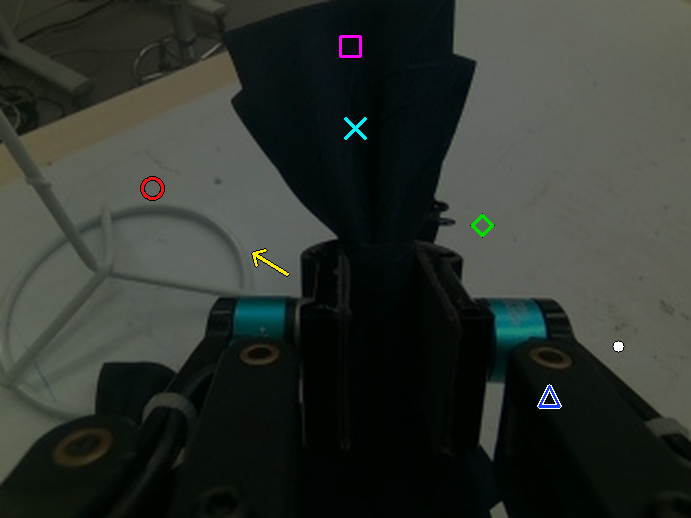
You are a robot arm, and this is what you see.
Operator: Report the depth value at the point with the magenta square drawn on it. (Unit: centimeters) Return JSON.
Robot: {"value_cm": 8.3}
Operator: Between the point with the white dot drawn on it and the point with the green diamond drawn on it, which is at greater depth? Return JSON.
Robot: {"value": "point with the green diamond drawn on it"}
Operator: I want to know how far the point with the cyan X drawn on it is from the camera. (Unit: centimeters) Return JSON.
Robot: {"value_cm": 8.4}
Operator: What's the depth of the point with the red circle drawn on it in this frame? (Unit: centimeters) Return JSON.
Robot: {"value_cm": 31.1}
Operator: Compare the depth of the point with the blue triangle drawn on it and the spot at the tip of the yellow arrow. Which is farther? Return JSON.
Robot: {"value": "spot at the tip of the yellow arrow"}
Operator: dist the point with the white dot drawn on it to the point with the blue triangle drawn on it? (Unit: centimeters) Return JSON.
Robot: {"value_cm": 22.4}
